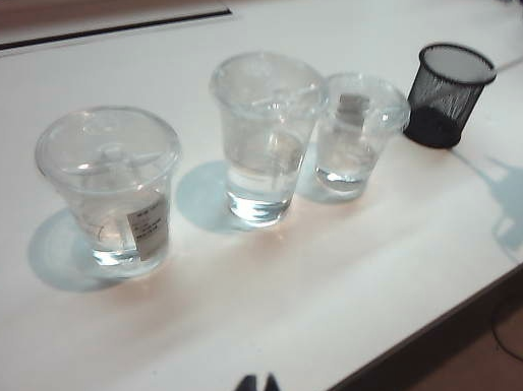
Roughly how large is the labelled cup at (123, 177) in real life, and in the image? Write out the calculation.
True span ≈ 12.7 cm
Opposite edges: (83, 111), (166, 247)
Span in pixels = √((166 − 83)² + (247 − 111)²) = 159 px
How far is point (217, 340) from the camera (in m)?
0.373
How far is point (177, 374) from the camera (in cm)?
35.1
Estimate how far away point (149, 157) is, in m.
0.329
